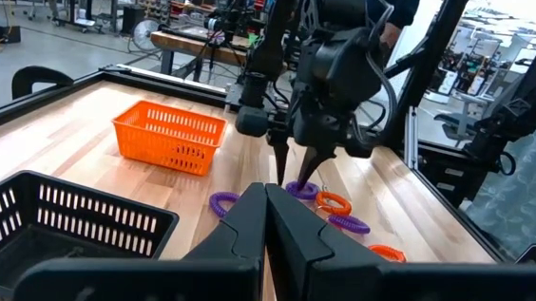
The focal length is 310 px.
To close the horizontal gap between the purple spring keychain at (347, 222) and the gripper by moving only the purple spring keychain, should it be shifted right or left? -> left
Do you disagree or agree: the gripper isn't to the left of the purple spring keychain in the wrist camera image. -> disagree
